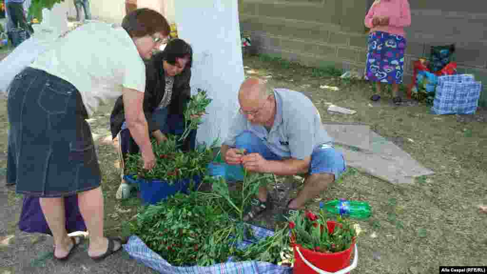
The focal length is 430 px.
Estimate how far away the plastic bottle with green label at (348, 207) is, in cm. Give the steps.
Opposite edges: (319, 205), (371, 211)
Physical size ~ 40.9 cm
Size in pixels = sqrt((371 - 319)**2 + (211 - 205)**2) = 52 px
Depth = focal length * physical size / size in pixels = 430 * 40.9 / 52 = 338.2 cm
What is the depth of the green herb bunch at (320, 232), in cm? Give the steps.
Opposite edges: (289, 223), (356, 234)
Physical size ~ 37.0 cm
Size in pixels = sqrt((356 - 289)**2 + (234 - 223)**2) = 68 px
Depth = focal length * physical size / size in pixels = 430 * 37.0 / 68 = 234.0 cm
